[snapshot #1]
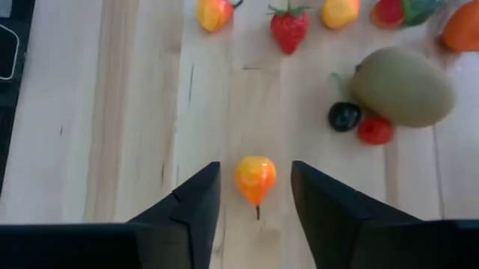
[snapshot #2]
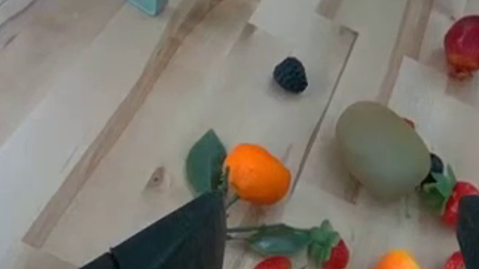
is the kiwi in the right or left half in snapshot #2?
Right.

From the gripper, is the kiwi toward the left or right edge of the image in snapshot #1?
Right.

